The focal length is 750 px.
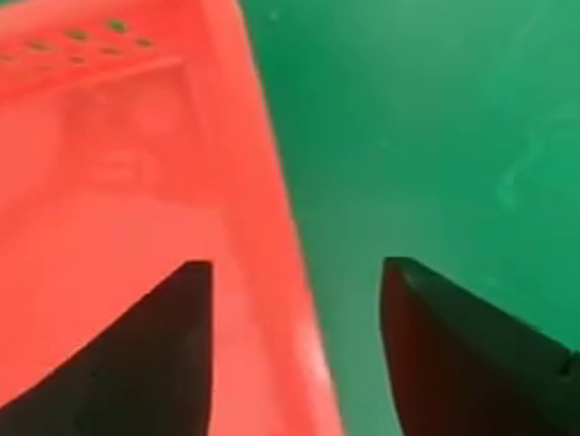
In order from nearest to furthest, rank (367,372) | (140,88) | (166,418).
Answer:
1. (166,418)
2. (140,88)
3. (367,372)

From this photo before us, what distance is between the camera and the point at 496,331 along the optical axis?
3.28 inches

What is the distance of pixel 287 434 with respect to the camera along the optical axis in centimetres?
17.9

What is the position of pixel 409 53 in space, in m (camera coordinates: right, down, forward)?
(0.025, -0.036, 0.162)

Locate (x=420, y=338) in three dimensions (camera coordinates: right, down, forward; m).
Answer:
(0.015, 0.014, 0.092)

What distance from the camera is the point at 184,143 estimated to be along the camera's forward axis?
161mm

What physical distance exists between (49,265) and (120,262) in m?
0.016

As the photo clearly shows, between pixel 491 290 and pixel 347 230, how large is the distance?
36 millimetres

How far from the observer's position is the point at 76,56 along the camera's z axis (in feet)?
0.483

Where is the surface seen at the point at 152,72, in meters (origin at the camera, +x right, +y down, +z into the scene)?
(-0.030, -0.032, 0.158)

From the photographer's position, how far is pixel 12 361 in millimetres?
174

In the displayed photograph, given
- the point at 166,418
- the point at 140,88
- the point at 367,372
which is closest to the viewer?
the point at 166,418

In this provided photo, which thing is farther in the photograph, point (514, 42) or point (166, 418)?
point (514, 42)

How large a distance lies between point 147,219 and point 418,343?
8.7 centimetres

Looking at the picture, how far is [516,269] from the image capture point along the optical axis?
0.575 ft

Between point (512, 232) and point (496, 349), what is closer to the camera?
point (496, 349)

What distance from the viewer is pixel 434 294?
9.4 cm

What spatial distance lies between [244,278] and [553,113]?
0.077 m

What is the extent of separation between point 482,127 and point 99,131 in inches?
3.30

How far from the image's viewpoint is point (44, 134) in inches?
6.24

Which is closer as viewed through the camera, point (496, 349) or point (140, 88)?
point (496, 349)

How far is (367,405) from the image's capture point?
0.597ft
